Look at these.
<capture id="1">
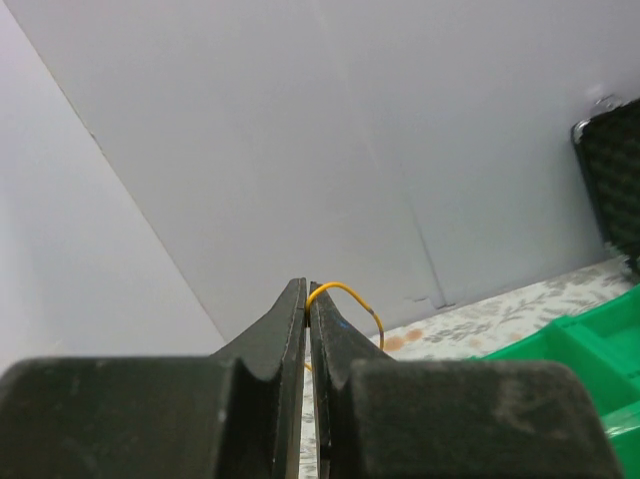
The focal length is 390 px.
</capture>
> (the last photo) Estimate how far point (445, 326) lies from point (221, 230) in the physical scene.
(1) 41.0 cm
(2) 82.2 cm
1
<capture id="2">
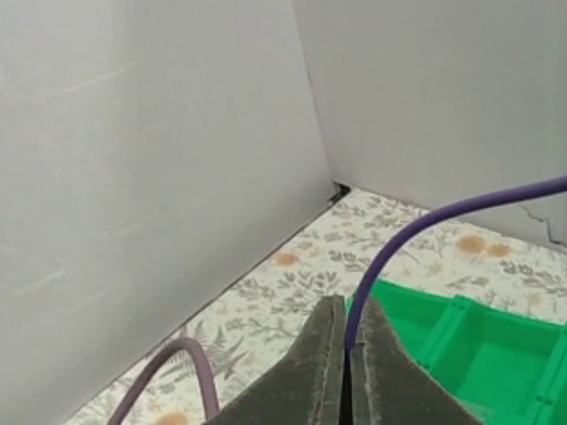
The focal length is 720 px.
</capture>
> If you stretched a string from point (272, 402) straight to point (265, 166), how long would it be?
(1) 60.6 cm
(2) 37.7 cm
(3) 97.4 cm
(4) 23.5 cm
3
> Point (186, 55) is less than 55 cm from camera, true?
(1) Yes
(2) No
2
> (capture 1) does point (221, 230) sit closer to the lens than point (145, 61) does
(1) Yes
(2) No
2
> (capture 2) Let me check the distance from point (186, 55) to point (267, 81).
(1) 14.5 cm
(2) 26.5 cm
1
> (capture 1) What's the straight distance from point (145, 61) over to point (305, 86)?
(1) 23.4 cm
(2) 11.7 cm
1
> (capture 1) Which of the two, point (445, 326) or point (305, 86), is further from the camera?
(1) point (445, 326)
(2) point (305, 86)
1
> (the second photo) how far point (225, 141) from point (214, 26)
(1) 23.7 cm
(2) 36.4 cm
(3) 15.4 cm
3
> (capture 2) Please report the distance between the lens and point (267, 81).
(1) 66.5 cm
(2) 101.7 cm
2
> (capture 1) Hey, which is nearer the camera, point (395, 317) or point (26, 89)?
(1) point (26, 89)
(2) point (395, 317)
1
